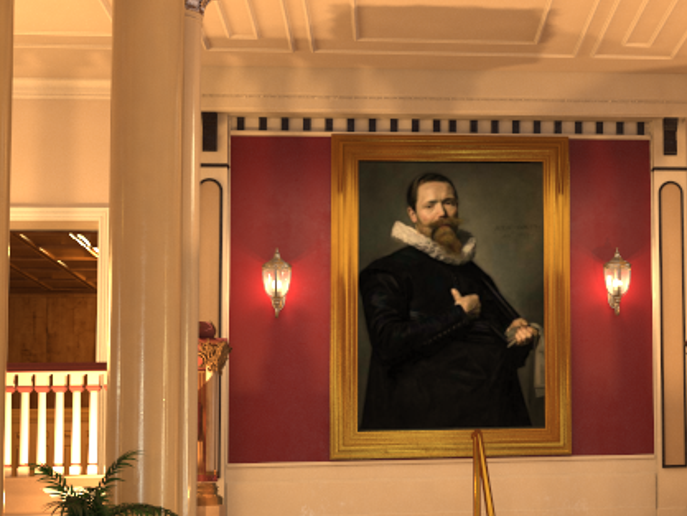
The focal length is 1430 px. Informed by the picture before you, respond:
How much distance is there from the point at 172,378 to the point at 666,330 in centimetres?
895

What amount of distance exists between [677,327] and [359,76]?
430 cm

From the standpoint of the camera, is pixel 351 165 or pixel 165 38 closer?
pixel 165 38

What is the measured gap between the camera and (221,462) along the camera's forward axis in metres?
15.1

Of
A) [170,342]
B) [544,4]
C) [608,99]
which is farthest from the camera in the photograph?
[608,99]

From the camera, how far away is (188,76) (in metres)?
10.7

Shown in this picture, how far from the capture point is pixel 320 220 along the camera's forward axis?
1553 cm

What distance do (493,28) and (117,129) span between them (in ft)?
23.5

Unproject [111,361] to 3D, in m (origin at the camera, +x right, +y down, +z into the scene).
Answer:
(-1.09, 0.51, 7.26)

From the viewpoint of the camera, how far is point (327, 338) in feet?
50.3

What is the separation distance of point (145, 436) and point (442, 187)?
8774mm

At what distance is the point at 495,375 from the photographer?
15.2 m

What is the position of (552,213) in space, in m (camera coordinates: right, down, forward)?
(2.25, -0.49, 15.41)

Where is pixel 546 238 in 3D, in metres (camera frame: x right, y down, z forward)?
(2.18, -0.22, 15.39)

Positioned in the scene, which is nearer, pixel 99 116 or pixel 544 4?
pixel 544 4

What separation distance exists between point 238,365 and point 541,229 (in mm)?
3487

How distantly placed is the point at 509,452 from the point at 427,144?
3.42 meters

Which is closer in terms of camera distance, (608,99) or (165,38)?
(165,38)

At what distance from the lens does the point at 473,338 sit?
1526 centimetres

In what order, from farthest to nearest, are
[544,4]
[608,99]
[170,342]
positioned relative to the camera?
[608,99] → [544,4] → [170,342]

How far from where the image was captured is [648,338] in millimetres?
15209

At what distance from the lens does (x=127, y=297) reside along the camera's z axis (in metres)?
7.24

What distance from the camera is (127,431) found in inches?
281
